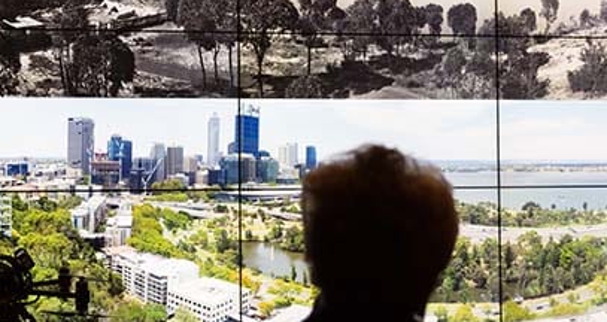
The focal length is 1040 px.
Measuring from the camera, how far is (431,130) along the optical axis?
4328mm

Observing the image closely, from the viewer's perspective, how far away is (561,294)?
14.6ft

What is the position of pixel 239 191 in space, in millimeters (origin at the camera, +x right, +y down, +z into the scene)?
(-253, 121, 4112)

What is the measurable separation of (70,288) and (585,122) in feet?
7.40

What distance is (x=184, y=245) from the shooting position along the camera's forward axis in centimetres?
406

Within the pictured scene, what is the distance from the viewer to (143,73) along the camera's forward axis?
4.01m

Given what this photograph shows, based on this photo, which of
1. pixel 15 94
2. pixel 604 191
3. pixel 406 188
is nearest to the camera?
pixel 406 188

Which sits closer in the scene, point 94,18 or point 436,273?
point 436,273

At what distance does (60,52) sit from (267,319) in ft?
4.33

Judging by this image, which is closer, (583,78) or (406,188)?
(406,188)

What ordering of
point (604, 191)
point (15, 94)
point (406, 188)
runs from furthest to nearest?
point (604, 191)
point (15, 94)
point (406, 188)

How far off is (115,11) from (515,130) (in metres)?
1.72

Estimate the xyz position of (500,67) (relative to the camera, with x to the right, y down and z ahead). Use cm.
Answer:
(81, -39, 441)

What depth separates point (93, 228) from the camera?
3.97 m

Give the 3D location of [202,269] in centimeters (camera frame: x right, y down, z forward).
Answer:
(-40, 42, 407)

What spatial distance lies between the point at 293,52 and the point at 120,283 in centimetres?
114

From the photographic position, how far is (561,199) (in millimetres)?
4473

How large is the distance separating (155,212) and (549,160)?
1.66 meters

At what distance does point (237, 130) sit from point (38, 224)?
860mm

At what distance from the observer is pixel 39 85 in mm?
3880

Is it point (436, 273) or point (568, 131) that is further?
point (568, 131)

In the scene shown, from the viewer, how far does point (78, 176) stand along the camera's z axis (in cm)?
394

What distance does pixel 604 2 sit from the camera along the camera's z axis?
4538 mm
